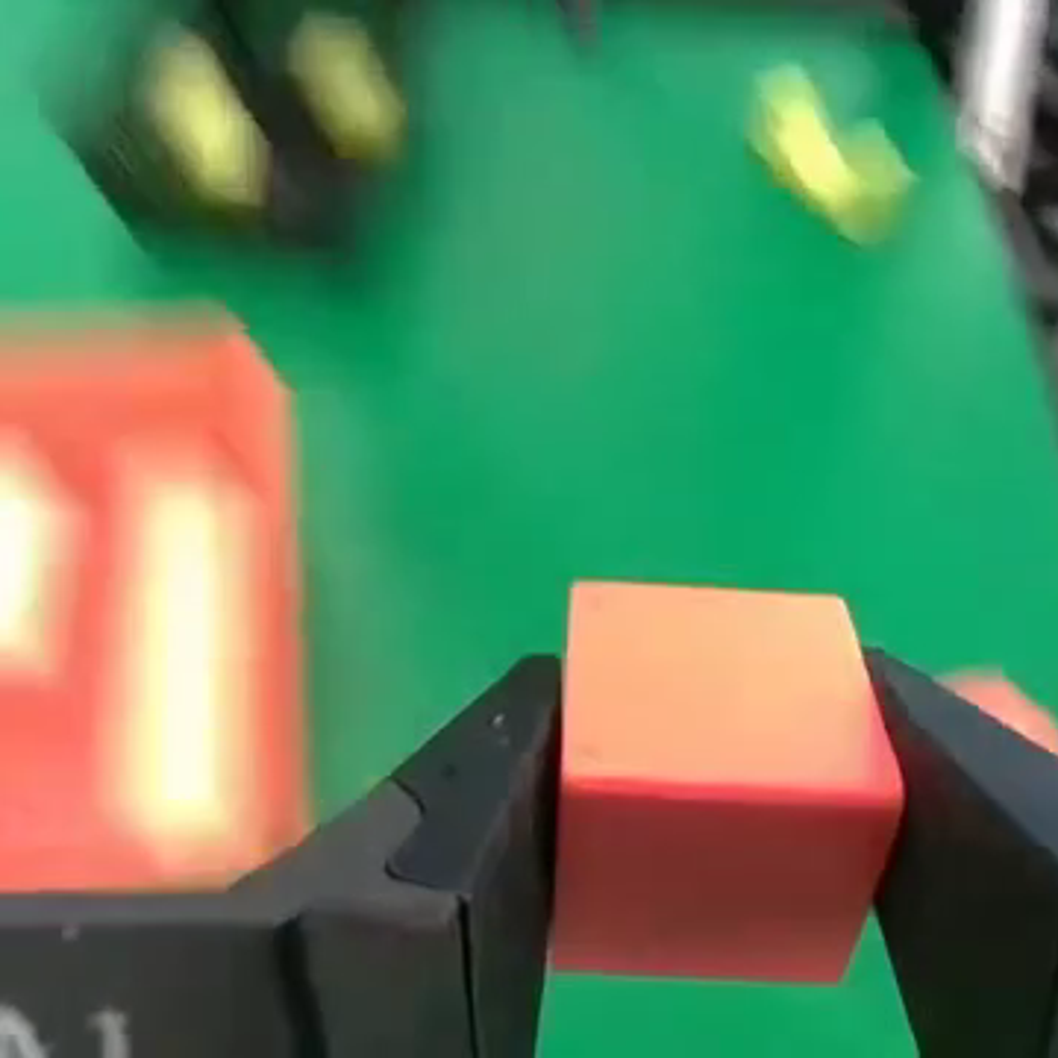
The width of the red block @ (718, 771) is 3.0 cm.
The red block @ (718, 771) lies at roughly 8.2 cm from the camera.
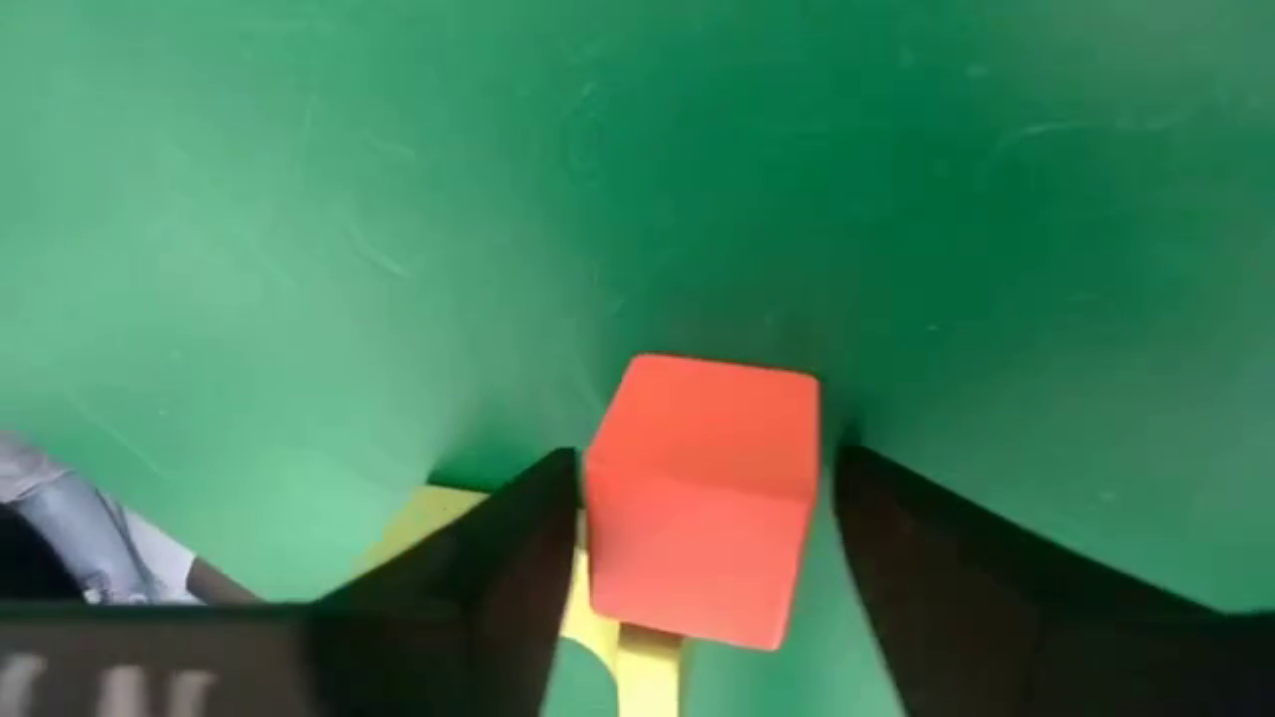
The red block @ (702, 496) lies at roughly 8.1 cm from the camera.
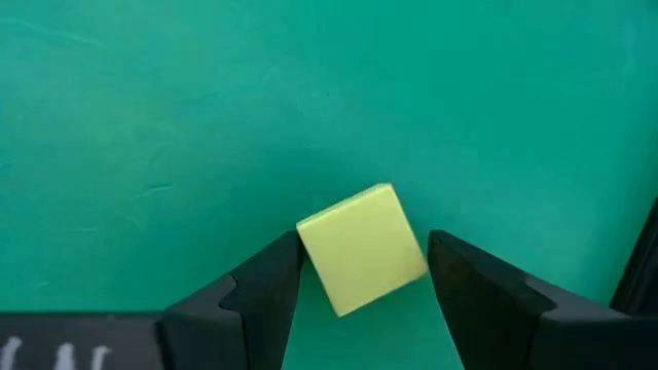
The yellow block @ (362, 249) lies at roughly 9.5 cm from the camera.
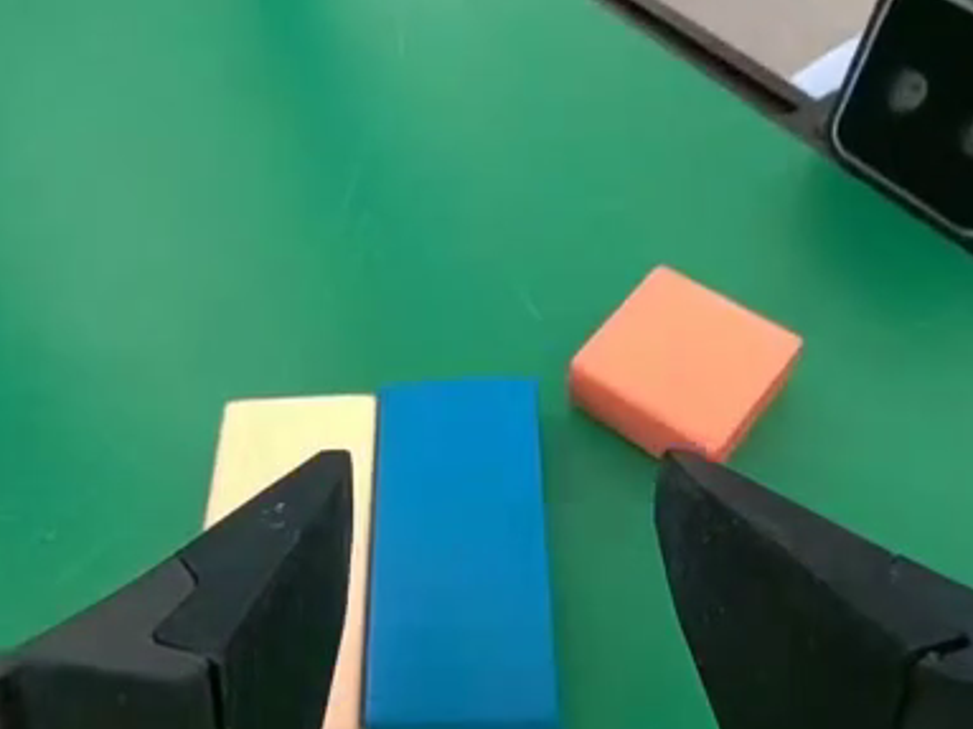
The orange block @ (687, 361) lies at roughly 14.6 cm from the camera.
